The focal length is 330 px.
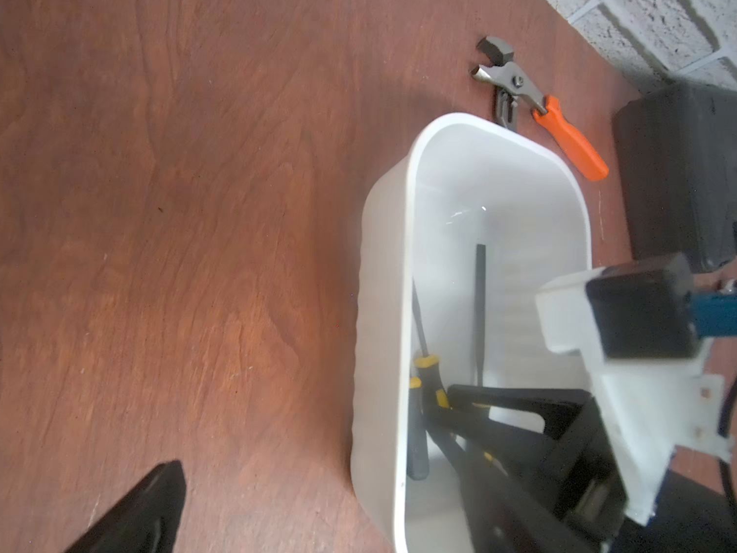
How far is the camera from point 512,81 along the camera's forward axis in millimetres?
329

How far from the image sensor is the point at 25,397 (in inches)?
5.09

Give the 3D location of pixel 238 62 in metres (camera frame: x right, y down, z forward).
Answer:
(-0.081, -0.123, 0.194)

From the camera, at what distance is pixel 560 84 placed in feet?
1.298

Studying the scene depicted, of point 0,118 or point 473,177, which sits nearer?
point 0,118

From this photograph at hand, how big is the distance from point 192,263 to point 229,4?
153 millimetres

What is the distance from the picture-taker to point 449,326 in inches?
10.55

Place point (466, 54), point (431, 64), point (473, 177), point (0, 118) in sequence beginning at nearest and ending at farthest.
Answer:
point (0, 118) → point (473, 177) → point (431, 64) → point (466, 54)

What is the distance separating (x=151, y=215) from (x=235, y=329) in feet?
0.241

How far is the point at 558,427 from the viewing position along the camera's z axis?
19.7 centimetres

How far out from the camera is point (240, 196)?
0.189 metres

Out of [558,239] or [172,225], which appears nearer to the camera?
[172,225]

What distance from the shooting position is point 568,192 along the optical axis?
0.254 metres

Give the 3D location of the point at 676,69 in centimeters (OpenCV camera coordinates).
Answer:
(40.7, -26.1, 49.8)

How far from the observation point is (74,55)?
0.149 metres

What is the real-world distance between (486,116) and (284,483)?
1.062ft

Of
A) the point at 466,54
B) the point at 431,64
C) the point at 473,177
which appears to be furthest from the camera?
the point at 466,54

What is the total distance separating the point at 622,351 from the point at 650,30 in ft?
1.617

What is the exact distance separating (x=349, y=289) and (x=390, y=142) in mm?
112

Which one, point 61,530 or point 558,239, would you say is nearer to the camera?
point 61,530

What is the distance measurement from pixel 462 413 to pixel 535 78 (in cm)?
33.4

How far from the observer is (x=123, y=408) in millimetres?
149

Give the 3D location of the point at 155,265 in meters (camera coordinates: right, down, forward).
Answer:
(-0.114, -0.005, 0.162)
